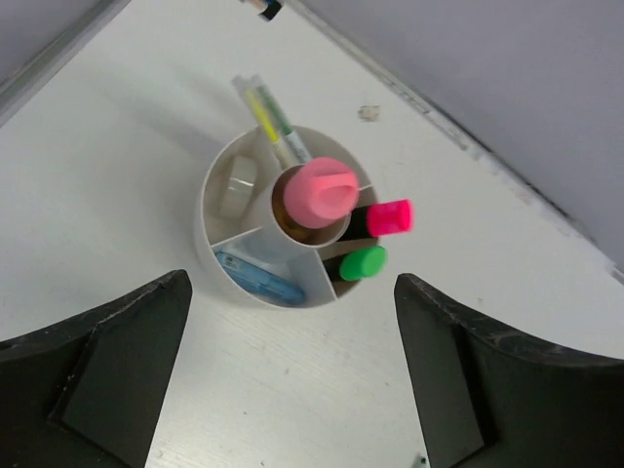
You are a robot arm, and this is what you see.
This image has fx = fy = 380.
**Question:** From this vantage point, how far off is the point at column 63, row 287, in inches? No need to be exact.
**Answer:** 12 inches.

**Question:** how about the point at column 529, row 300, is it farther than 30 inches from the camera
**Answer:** No.

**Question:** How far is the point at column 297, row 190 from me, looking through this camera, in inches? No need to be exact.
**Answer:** 10 inches.

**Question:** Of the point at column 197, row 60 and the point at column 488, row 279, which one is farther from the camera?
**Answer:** The point at column 488, row 279.

